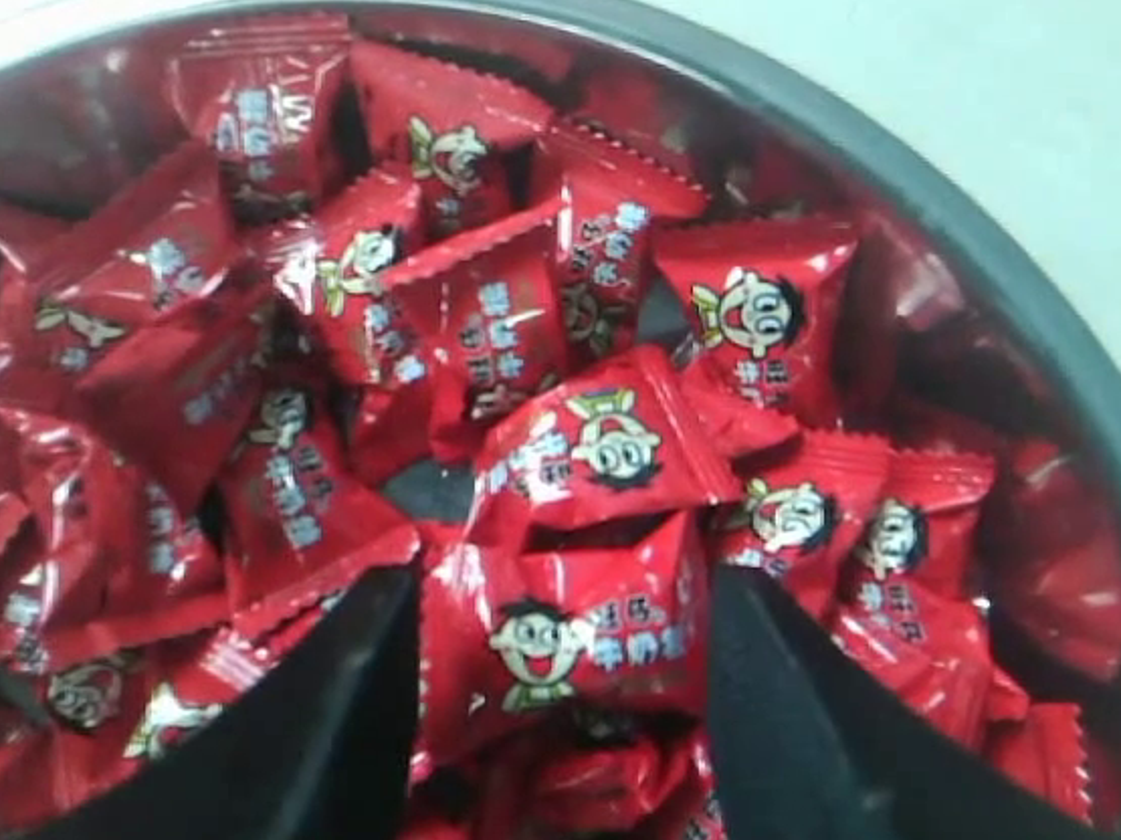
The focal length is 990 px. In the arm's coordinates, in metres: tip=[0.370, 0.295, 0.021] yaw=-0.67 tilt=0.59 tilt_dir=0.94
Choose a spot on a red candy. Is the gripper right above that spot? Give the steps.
Red candy: at (760, 281)
Where the gripper would land: (566, 631)
Error right in the image ~ 0.029 m
Error up in the image ~ 0.052 m
Image right, in the arm's axes = (cos(yaw), sin(yaw)) = (cos(-0.67), sin(-0.67)) = (0.784, -0.621)
Image up, in the arm's axes = (-sin(yaw), cos(yaw)) = (0.621, 0.784)
Move = error right * image right + error up * image up = 0.029 * (0.784, -0.621) + 0.052 * (0.621, 0.784) = (0.055, 0.023) m
Target = tip + move = (0.370, 0.295) + (0.055, 0.023) = (0.425, 0.318) m
Distance to move = sqrt(0.055**2 + 0.023**2) = 0.060 m
Lined up (within 0.02 m)? 0.060 >= 0.02, so no
